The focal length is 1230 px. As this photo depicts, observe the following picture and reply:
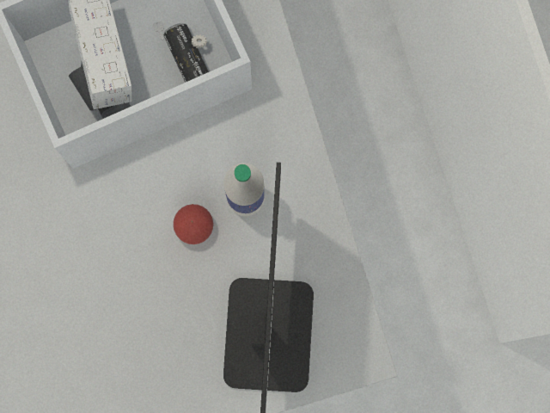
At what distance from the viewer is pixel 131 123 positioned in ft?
7.766

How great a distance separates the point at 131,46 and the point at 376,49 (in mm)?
904

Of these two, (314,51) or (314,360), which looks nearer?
(314,360)

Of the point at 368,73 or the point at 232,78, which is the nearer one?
the point at 232,78

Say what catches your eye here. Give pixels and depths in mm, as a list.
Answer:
- box [100,52]: 2332 mm
- bottle [244,189]: 2274 mm

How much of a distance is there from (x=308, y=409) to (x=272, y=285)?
117.0 cm

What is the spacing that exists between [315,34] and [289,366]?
1.117 meters

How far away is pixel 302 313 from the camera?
2459 mm

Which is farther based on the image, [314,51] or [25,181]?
[314,51]

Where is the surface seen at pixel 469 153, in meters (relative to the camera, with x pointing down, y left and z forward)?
(-0.121, -0.447, 2.827)

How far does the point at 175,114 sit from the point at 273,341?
1.611 feet

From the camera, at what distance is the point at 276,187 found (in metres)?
2.031

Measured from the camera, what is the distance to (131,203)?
2.500 m

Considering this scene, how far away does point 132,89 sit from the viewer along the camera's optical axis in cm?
253.1

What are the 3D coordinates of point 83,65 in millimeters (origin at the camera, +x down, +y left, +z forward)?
(-270, 368, 2367)

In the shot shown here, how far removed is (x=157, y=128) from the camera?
2.501m

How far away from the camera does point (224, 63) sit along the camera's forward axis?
2.540m

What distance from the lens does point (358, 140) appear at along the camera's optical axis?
10.528 feet
